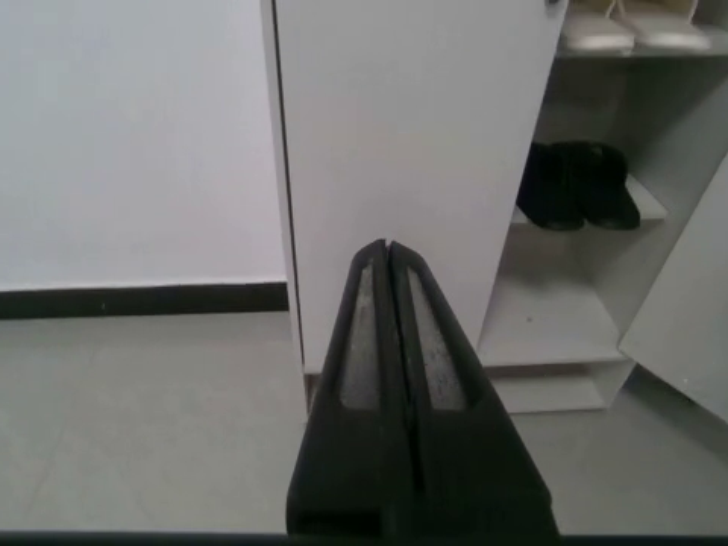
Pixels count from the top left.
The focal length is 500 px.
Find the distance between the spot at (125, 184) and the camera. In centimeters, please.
75.1

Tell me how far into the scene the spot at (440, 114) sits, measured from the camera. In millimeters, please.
450

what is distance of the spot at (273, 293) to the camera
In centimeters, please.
89.8

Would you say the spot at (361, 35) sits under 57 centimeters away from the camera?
yes

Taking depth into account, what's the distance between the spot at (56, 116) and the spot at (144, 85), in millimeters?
138

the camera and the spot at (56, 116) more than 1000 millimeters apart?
no

